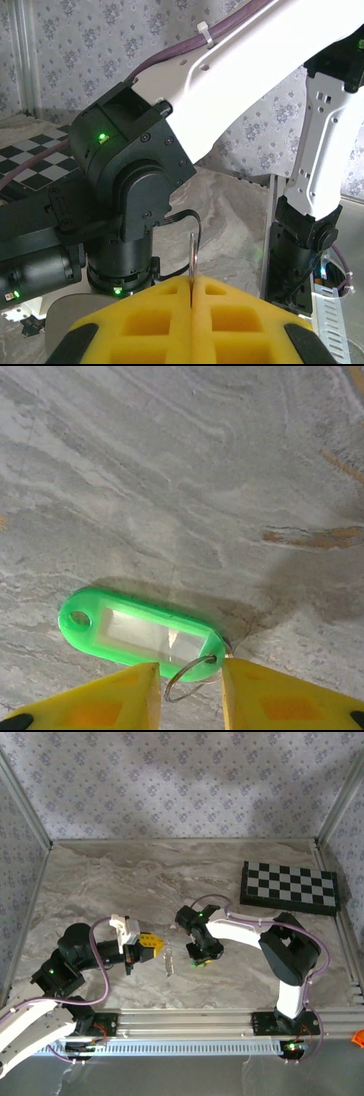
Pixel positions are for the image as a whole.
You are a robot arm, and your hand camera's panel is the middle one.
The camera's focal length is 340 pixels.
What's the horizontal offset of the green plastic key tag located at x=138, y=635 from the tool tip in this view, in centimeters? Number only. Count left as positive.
1.5
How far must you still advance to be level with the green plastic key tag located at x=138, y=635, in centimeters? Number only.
0.8
